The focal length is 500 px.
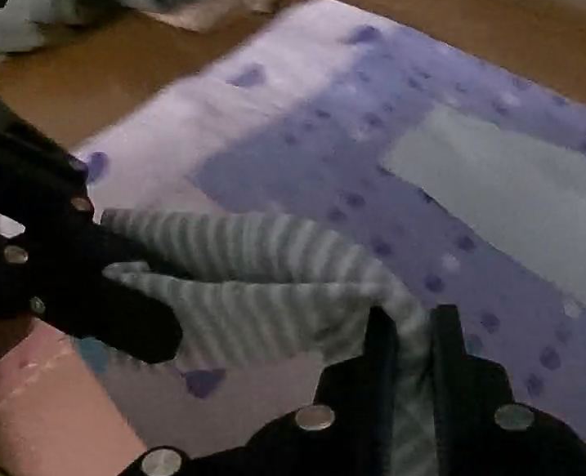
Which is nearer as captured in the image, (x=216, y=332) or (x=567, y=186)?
(x=216, y=332)

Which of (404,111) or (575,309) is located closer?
(575,309)

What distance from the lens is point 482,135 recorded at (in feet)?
1.248

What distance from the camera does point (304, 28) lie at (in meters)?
0.529

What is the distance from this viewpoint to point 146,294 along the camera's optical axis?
130 mm

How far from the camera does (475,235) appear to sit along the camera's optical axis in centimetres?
32.8

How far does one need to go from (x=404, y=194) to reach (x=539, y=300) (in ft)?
0.417

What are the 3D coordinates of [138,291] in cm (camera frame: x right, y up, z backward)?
(-4.2, -1.4, -13.0)

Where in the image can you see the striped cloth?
[266,271]

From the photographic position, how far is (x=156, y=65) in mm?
574

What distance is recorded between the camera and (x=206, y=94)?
1.605 feet

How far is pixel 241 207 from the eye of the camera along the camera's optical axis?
37.9 centimetres

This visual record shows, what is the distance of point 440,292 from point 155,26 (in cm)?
56.1

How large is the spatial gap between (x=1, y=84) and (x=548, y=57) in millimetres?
720

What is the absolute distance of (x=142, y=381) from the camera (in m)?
0.300

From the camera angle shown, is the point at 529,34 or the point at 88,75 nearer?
the point at 529,34

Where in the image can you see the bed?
(249, 418)

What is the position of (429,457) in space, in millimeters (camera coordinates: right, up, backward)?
(32, -56, -114)

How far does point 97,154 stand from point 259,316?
387mm
